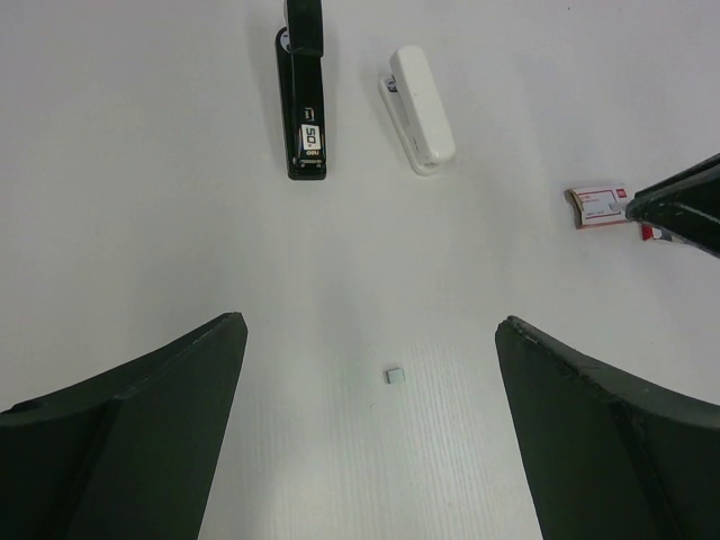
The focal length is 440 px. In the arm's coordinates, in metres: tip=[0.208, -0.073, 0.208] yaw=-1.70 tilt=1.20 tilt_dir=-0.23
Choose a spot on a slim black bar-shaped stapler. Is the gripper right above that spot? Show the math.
Slim black bar-shaped stapler: pixel (298, 42)
Going straight down, the gripper lands at: (306, 374)
Error right in the picture ≈ -0.026 m
Error up in the picture ≈ 0.243 m
Picture right, in the arm's axes = (cos(yaw), sin(yaw)) = (cos(-1.70), sin(-1.70)) = (-0.129, -0.992)
Picture up, in the arm's axes = (-sin(yaw), cos(yaw)) = (0.992, -0.129)
Move = error right × picture right + error up × picture up = -0.026 × (-0.129, -0.992) + 0.243 × (0.992, -0.129) = (0.244, -0.006) m
Goal = tip + move = (0.208, -0.073) + (0.244, -0.006) = (0.452, -0.079) m
Length of the move = √(0.244² + (-0.006)²) = 0.244 m
Lined up (within 0.02 m)? 0.244 ≥ 0.02, so no
